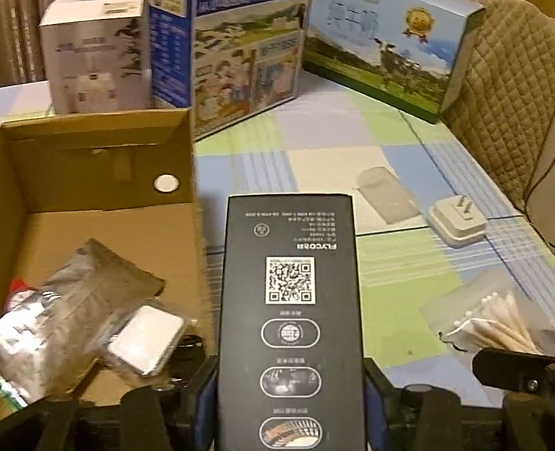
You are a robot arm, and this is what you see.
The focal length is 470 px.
- the point at (233, 185) further from lens than the point at (508, 430)
Return JSON.
- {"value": true}
- Tell me the distance from the viewpoint to the point at (153, 94). Report lengths in inches. Return JSON.
- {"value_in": 25.3}
- Depth to the point at (478, 236), please. Report lengths in inches. Return JSON.
- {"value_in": 21.7}
- Farther one, the point at (414, 360) or the point at (111, 214)? Return JSON.
- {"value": "point at (111, 214)"}
- Tell me the distance from the camera to the point at (16, 246). Report lengths in inches. Return JSON.
- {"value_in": 18.5}
- Judging from the image, how far is the point at (478, 236) from the point at (111, 214) (inches)? Return JSON.
- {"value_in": 17.6}
